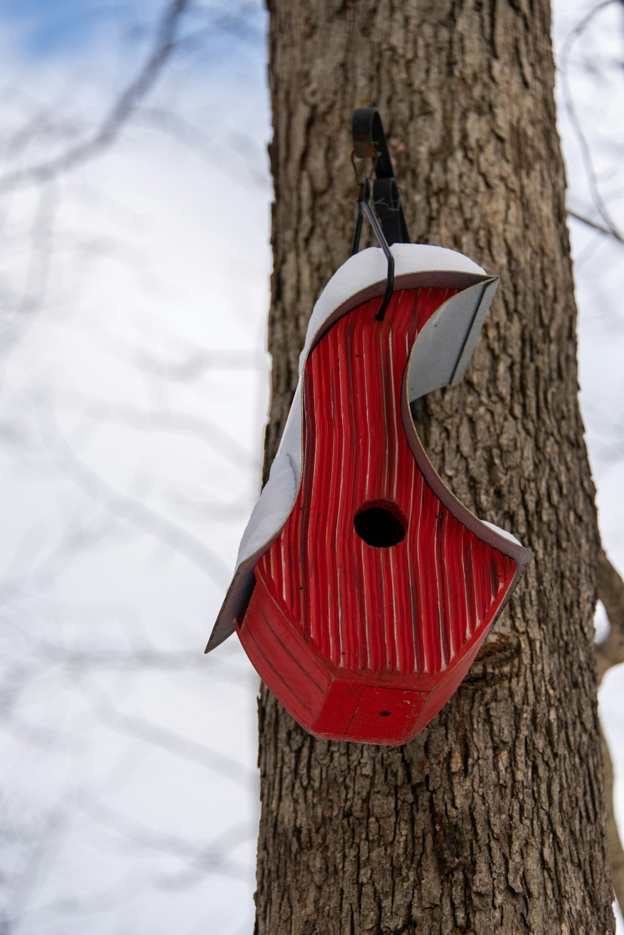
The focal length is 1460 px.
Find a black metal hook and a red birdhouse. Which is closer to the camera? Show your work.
Black metal hook: pixel (377, 191), depth ≈ 111.2 cm
Red birdhouse: pixel (370, 497), depth ≈ 91.7 cm
Compare the depths: 91.7 < 111.2
Answer: red birdhouse
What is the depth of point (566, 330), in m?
1.274
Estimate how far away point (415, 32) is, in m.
1.356
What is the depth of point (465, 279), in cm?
95.9
